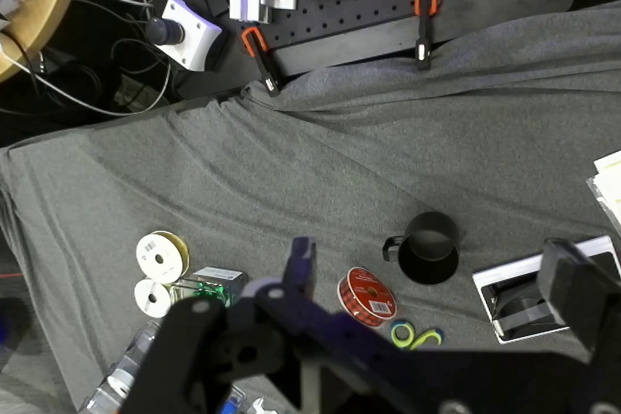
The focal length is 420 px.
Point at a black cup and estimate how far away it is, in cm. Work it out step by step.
Pixel: (425, 250)
Edge pixels: (402, 270), (456, 228)
Size in pixels = √((456 − 402)² + (270 − 228)²) = 68 px
Actual size ≈ 10.1 cm
Distance = focal length × actual size ÷ size in pixels = 420 × 10.1 ÷ 68 = 62.4 cm
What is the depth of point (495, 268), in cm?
64.6
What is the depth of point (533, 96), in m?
0.573
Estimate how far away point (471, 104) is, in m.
0.596
